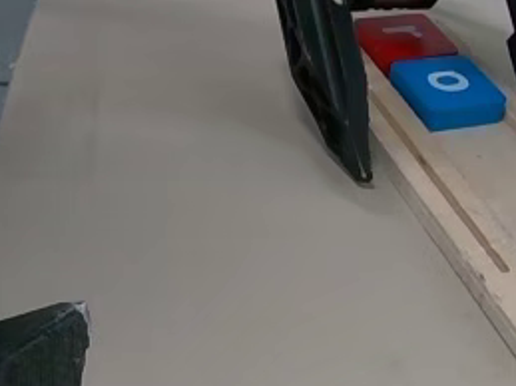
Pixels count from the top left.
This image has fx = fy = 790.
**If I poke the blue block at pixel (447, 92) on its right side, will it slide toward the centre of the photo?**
yes

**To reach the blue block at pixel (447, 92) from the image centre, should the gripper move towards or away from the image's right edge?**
towards

